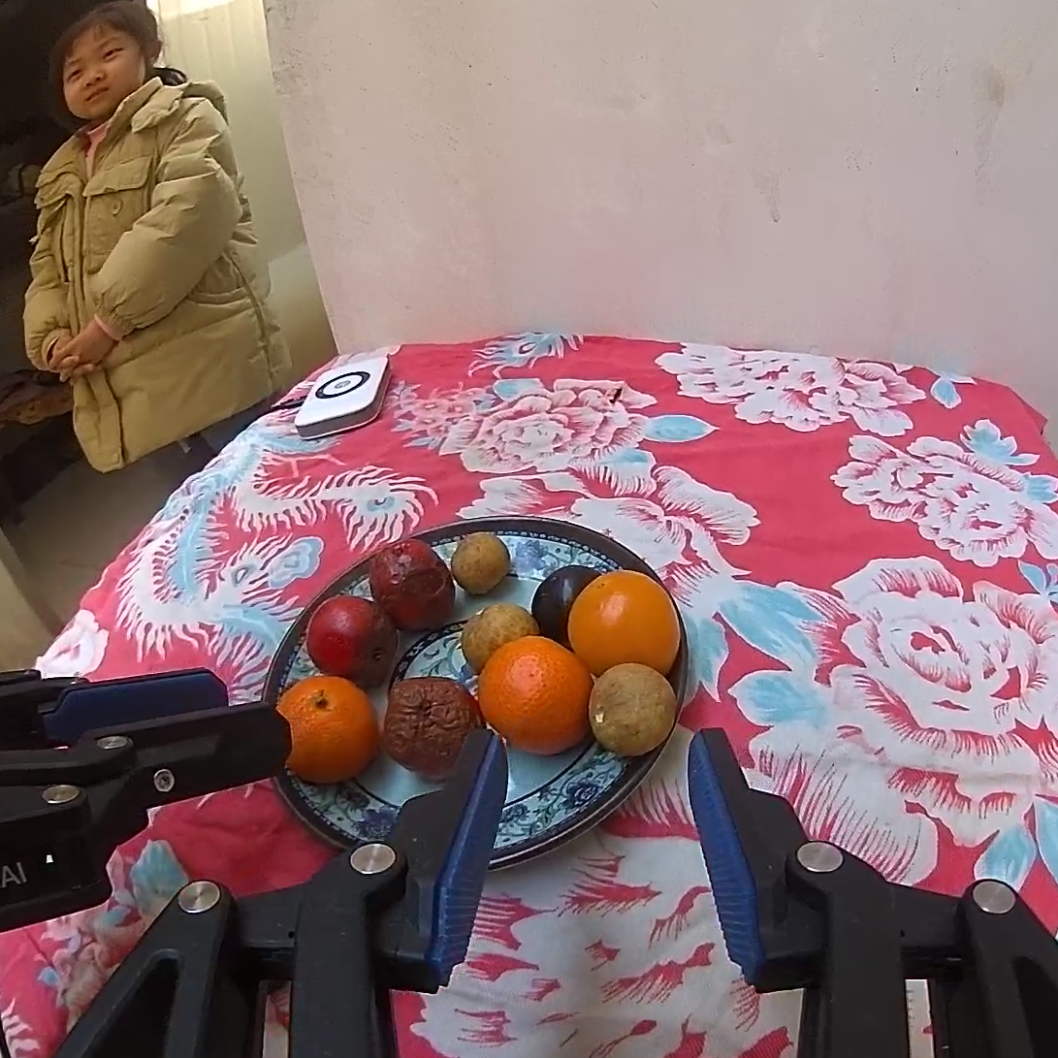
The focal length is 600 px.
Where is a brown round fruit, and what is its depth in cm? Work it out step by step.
Location: (628, 703)
Opposite edges: (632, 663), (632, 755)
Span in the image = 755 - 663 = 92 px
Actual span: about 2.4 cm
Distance from the camera = focal length * actual span / span in the image = 600 * 2.4 / 92 = 15.7 cm
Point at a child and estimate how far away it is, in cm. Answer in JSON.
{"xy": [144, 304], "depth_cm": 51.5}
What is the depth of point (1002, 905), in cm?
6.1
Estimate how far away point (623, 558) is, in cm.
22.1
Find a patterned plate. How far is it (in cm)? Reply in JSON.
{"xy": [563, 795], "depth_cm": 16.3}
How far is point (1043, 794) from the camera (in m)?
0.145
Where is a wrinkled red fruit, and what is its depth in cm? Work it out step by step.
Location: (407, 576)
Opposite edges: (381, 550), (446, 622)
Span in the image = sqrt((446 - 381)^2 + (622 - 550)^2) = 97 px
Actual span: about 3.5 cm
Distance from the camera = focal length * actual span / span in the image = 600 * 3.5 / 97 = 21.6 cm
